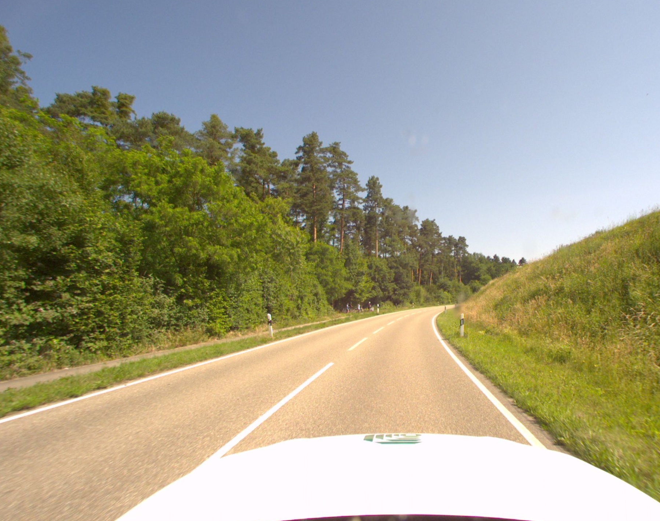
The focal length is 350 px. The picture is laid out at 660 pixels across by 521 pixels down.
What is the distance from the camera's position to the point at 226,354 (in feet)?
34.8

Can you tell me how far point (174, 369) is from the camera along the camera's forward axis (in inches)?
333

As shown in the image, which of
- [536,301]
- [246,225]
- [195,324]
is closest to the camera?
[536,301]

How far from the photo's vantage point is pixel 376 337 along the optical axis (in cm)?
1414

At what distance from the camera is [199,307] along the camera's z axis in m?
17.1

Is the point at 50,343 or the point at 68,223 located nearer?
the point at 50,343

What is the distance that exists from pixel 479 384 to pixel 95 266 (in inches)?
483

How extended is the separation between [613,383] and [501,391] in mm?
1707

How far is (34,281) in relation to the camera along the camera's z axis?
1152 cm

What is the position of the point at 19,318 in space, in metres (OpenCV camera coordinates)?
(-7.89, 1.58, 10.56)

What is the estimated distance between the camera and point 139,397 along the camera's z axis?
6036 mm

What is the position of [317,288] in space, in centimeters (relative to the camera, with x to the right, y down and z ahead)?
(-101, 280, 3562)

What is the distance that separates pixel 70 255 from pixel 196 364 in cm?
562

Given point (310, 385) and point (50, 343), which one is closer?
point (310, 385)

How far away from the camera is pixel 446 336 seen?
539 inches

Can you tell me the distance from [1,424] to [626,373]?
8.82 meters

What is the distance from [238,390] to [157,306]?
10.2m

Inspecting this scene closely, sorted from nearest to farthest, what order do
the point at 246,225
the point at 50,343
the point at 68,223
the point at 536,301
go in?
1. the point at 50,343
2. the point at 68,223
3. the point at 536,301
4. the point at 246,225

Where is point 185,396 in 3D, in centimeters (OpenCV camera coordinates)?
(-227, 219, 598)

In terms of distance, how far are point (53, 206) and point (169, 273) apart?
6576 mm

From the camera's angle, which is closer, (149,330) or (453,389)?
(453,389)

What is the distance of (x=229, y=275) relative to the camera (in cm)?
1971

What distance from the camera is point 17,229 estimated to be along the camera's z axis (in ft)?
41.3
